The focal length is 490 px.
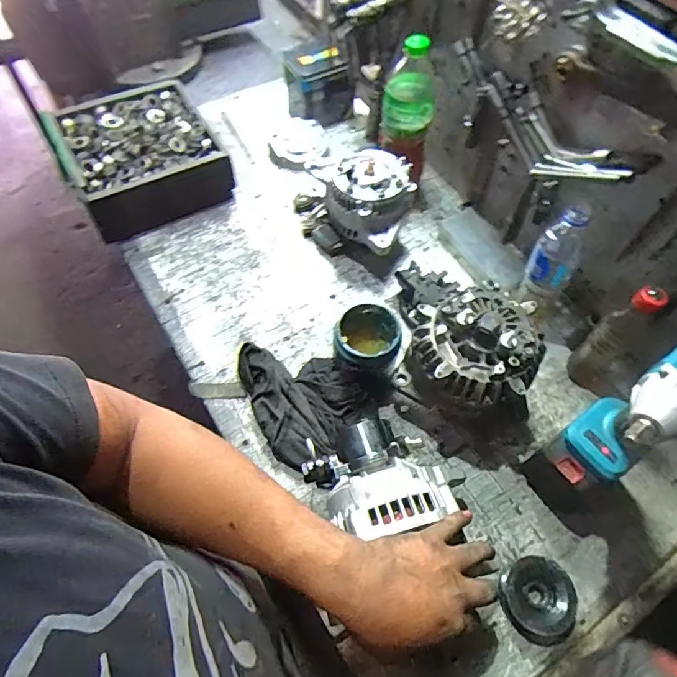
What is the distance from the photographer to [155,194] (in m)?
0.79

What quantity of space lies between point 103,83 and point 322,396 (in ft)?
2.92

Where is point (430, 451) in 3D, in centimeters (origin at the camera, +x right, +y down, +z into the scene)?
(12.6, 15.5, 66.3)

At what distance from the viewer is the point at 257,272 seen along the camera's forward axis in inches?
31.78

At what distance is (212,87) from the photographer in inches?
42.35

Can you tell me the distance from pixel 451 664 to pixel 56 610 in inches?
18.36

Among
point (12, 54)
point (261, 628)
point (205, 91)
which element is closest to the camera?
point (261, 628)

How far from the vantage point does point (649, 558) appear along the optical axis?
2.001 ft

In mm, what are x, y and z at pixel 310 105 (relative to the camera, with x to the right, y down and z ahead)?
(-54, -458, 956)

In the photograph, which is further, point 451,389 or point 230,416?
point 230,416

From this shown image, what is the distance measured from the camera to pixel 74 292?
1.80 meters

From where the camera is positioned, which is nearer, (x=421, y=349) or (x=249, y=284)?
(x=421, y=349)

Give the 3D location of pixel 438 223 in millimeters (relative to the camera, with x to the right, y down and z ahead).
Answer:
(182, -208, 883)

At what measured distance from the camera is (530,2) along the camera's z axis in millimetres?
565

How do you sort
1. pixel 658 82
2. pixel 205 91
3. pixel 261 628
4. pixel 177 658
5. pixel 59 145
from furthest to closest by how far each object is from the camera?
pixel 205 91, pixel 59 145, pixel 658 82, pixel 261 628, pixel 177 658

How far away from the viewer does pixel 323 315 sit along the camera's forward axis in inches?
30.37

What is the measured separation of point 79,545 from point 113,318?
1605 millimetres

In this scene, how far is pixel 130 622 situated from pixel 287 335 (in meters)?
0.51

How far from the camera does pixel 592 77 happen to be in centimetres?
58.6

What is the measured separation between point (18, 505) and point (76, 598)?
0.06m

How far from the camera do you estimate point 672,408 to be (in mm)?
394

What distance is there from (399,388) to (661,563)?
1.281ft

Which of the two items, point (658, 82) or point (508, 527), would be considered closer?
point (658, 82)
